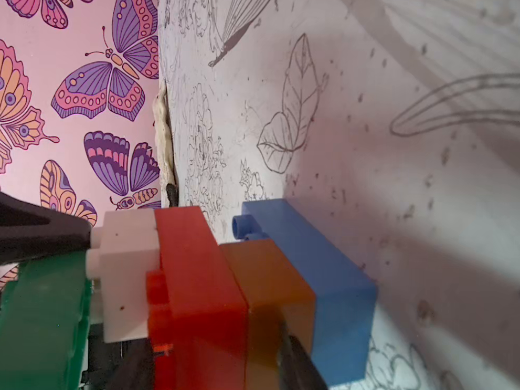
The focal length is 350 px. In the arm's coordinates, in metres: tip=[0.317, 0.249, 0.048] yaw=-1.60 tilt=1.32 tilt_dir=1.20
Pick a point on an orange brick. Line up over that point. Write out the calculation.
Orange brick: at (278, 294)
Where the gripper would land: (217, 359)
Offset right in the image ≈ 0.001 m
Offset up in the image ≈ 0.015 m
Image right, in the arm's axes = (cos(yaw), sin(yaw)) = (cos(-1.60), sin(-1.60)) = (-0.029, -1.000)
Image up, in the arm's axes = (-sin(yaw), cos(yaw)) = (1.000, -0.029)
Move = offset right * image right + offset up * image up = 0.001 * (-0.029, -1.000) + 0.015 * (1.000, -0.029) = (0.015, -0.001) m
New position = tip + move = (0.317, 0.249) + (0.015, -0.001) = (0.332, 0.248) m
Distance to move = sqrt(0.015^2 + (-0.001)^2) = 0.015 m
Lined up before the move (within 0.02 m)? 0.015 < 0.02, so yes
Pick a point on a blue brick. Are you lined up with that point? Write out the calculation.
Blue brick: at (345, 290)
Where the gripper would land: (217, 359)
Offset right in the image ≈ 0.004 m
Offset up in the image ≈ 0.015 m
Image right, in the arm's axes = (cos(yaw), sin(yaw)) = (cos(-1.60), sin(-1.60)) = (-0.029, -1.000)
Image up, in the arm's axes = (-sin(yaw), cos(yaw)) = (1.000, -0.029)
Move = offset right * image right + offset up * image up = 0.004 * (-0.029, -1.000) + 0.015 * (1.000, -0.029) = (0.015, -0.004) m
New position = tip + move = (0.317, 0.249) + (0.015, -0.004) = (0.332, 0.245) m
Distance to move = sqrt(0.015^2 + (-0.004)^2) = 0.016 m
Lined up (within 0.02 m)? 0.016 < 0.02, so yes
